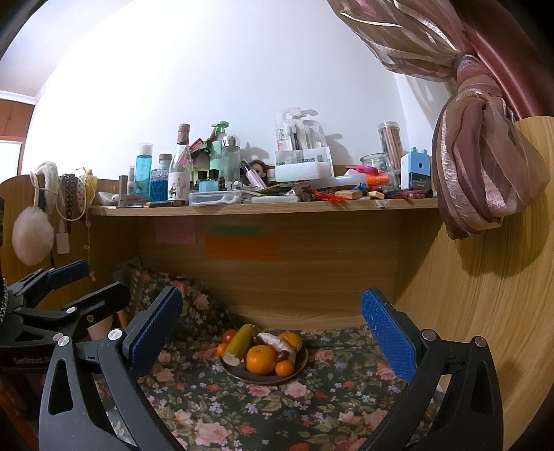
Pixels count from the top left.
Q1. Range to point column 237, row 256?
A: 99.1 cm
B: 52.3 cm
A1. B

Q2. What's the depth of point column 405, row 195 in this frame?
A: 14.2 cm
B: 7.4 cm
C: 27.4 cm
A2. C

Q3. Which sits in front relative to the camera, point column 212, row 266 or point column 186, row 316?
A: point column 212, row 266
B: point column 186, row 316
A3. B

